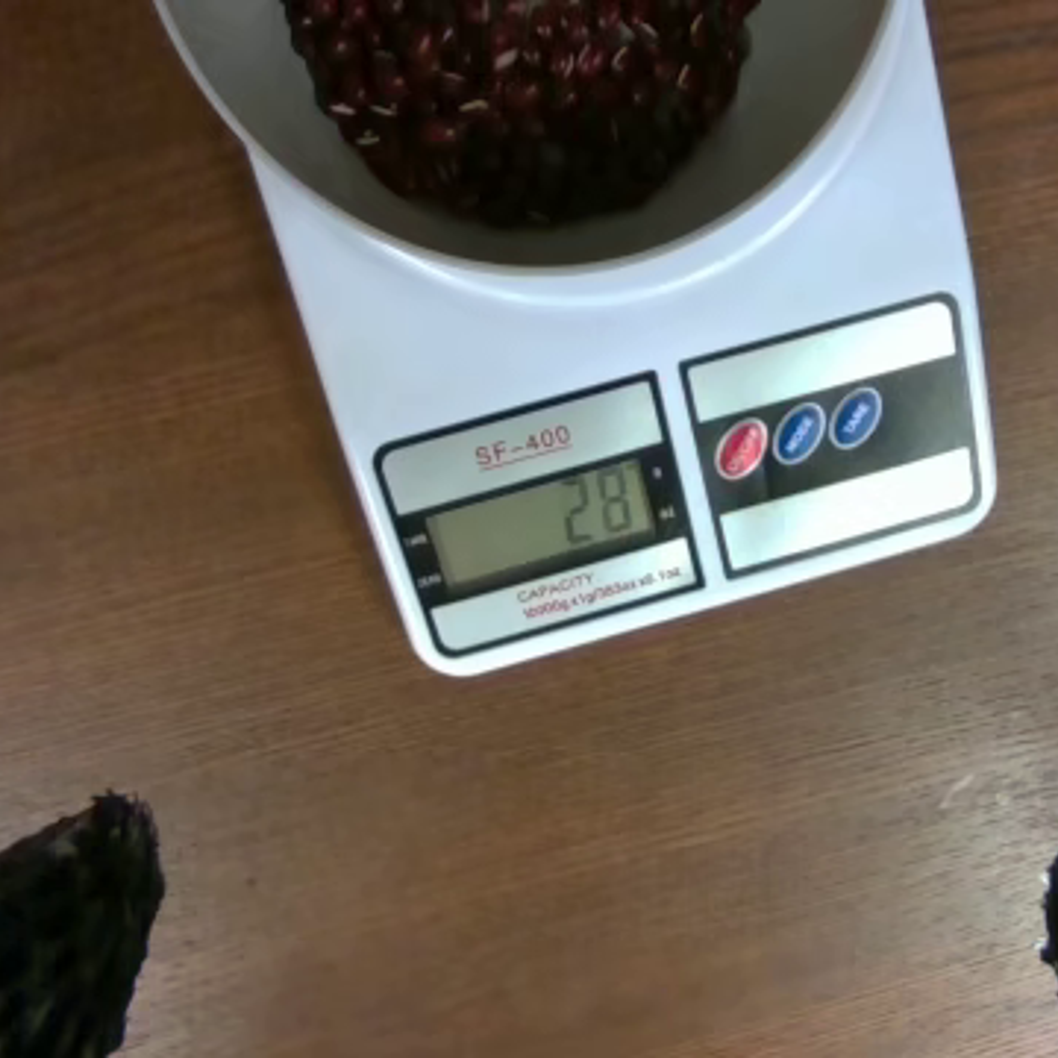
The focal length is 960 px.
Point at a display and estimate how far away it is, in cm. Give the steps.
Location: (583, 512)
Endpoints: (438, 554), (648, 497)
Span in the image = √((648 − 438)² + (554 − 497)²) = 218 px
True span ≈ 5.2 cm
Distance = focal length × true span / span in the image = 960 × 5.2 / 218 = 22.9 cm
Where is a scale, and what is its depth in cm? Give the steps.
Location: (656, 395)
Endpoints: (311, 340), (949, 168)
Span in the image = √((949 − 311)² + (340 − 168)²) = 661 px
True span ≈ 15.0 cm
Distance = focal length × true span / span in the image = 960 × 15.0 / 661 = 21.8 cm
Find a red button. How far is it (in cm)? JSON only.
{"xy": [747, 439], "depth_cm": 22.9}
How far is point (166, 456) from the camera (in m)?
0.235
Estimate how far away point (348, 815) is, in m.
0.256
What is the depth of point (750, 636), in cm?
25.9
